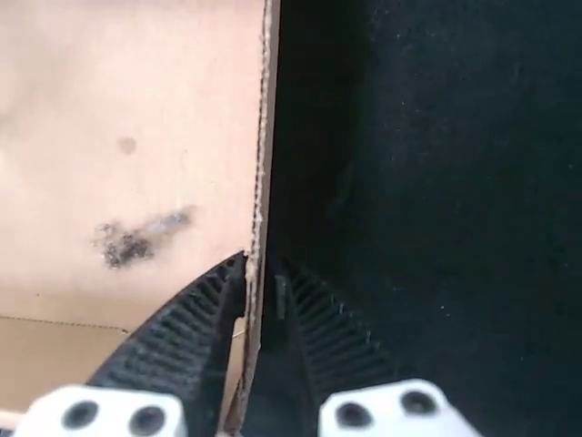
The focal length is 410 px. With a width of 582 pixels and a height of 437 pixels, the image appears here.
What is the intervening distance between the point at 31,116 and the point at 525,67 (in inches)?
6.79

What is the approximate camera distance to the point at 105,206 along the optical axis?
5.95 inches

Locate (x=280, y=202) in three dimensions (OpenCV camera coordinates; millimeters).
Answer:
(-2, -4, 154)

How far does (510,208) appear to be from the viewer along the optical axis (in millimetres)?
147

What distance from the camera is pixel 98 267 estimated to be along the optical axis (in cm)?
15.4

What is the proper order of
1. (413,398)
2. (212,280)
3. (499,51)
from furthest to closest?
1. (499,51)
2. (212,280)
3. (413,398)

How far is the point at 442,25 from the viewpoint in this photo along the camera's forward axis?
0.142 metres

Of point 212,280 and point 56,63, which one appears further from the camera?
point 56,63

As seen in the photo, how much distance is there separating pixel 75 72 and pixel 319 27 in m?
0.087

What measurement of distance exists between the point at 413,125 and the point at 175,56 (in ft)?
0.284

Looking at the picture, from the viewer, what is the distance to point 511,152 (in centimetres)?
14.5

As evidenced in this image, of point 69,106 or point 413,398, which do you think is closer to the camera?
point 413,398

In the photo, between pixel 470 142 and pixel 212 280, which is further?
pixel 470 142

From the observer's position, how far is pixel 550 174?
145mm

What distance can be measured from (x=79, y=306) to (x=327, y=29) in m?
0.136

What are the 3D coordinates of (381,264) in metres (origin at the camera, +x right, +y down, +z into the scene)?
(0.036, 0.019, 0.154)

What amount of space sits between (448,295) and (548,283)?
3.5 cm

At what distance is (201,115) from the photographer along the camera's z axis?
14.5 centimetres

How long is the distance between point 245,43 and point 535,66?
9.9 cm

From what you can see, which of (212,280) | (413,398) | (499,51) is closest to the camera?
(413,398)

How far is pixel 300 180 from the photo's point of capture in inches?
6.01

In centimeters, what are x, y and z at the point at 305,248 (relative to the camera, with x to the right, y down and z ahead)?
(0.7, 1.3, 15.5)

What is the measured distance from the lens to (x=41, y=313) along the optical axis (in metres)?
0.157
